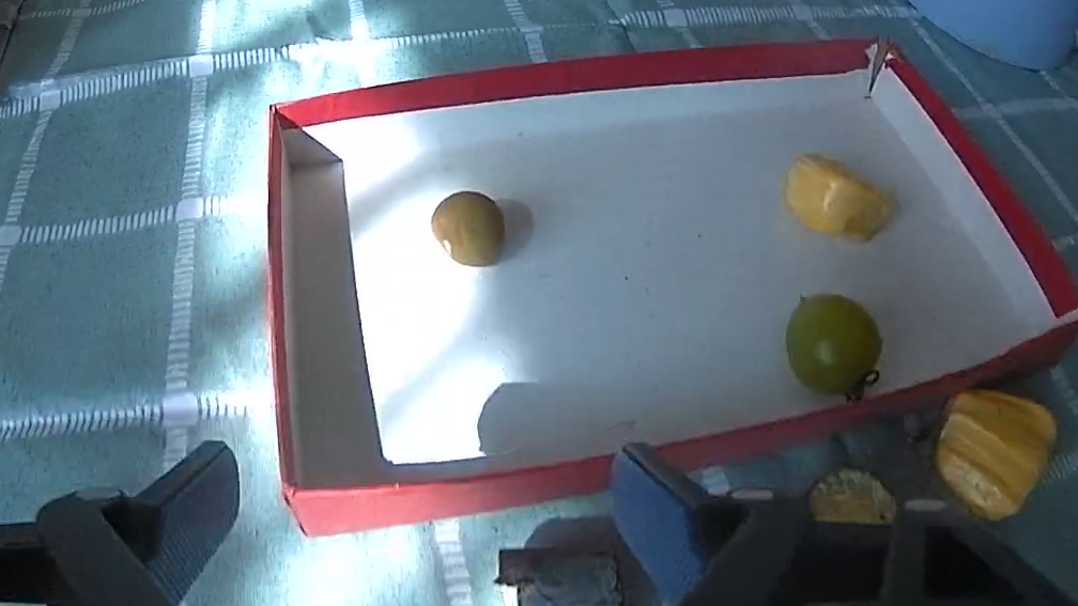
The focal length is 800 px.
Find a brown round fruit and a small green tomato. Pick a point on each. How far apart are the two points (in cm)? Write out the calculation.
Brown round fruit: at (467, 229), depth ≈ 29.8 cm
Small green tomato: at (831, 339), depth ≈ 24.6 cm
Offset in the image plane ≈ 12.8 cm
Depth offset = 29.8 - 24.6 = 5.2 cm
Straight-line distance = √(offset in the image plane² + depth offset²) = √(12.8² + 5.2²) = 13.8 cm
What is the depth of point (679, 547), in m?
0.107
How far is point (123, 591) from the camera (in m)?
0.076
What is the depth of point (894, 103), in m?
0.356
